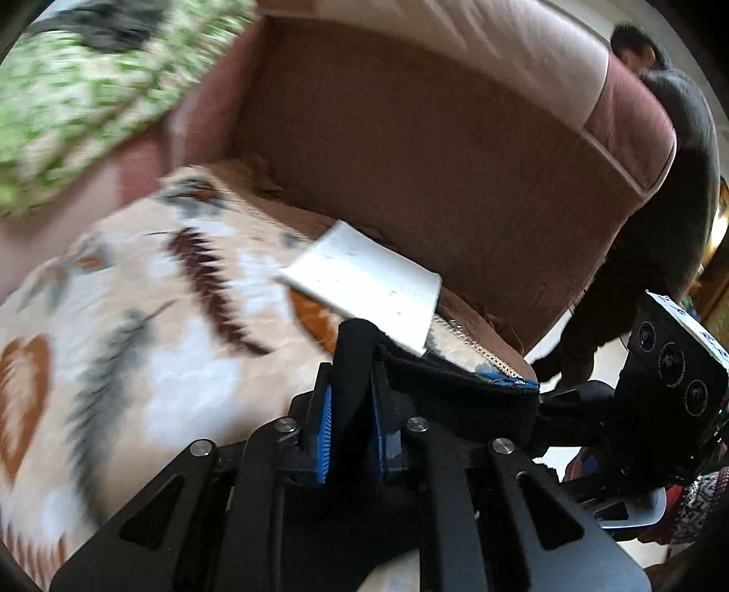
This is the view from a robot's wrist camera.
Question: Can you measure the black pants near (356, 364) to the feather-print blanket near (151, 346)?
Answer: 8.2 inches

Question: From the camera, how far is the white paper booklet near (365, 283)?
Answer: 14.8 inches

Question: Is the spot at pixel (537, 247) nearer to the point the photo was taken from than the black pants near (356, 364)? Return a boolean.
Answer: false

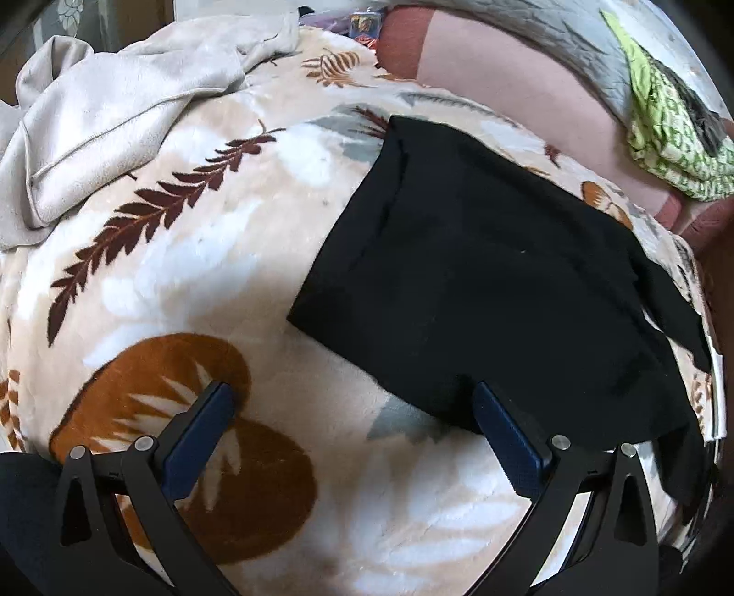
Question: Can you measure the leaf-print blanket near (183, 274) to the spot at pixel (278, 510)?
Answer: 4.7 inches

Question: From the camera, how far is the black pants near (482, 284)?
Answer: 5.5 inches

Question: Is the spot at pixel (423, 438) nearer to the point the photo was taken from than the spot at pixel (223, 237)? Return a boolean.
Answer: true

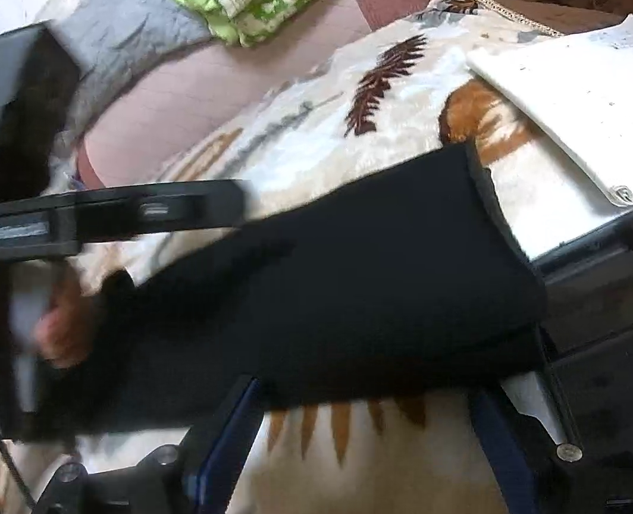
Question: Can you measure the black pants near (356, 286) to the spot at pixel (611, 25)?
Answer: 12.8 inches

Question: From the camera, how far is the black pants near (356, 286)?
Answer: 5.7 inches

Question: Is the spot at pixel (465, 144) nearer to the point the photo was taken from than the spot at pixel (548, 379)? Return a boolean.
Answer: false

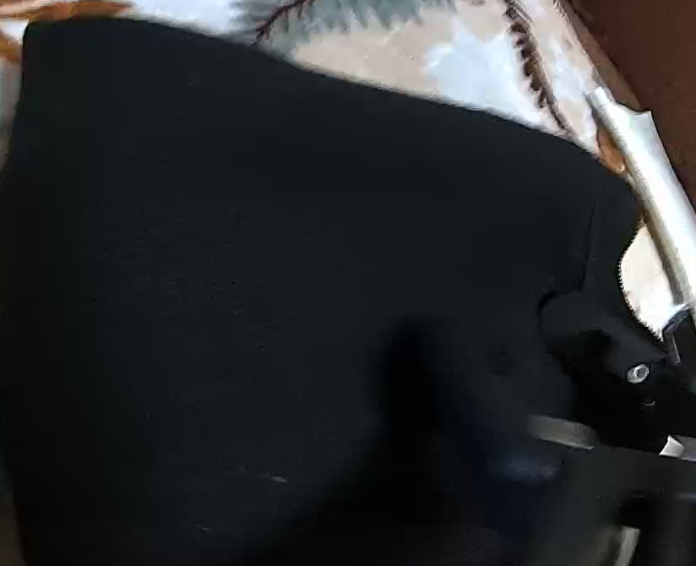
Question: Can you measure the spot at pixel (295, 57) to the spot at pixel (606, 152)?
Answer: 11.1 inches

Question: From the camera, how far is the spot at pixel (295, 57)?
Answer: 7.8 inches

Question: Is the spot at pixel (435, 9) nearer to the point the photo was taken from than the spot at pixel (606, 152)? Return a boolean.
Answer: true

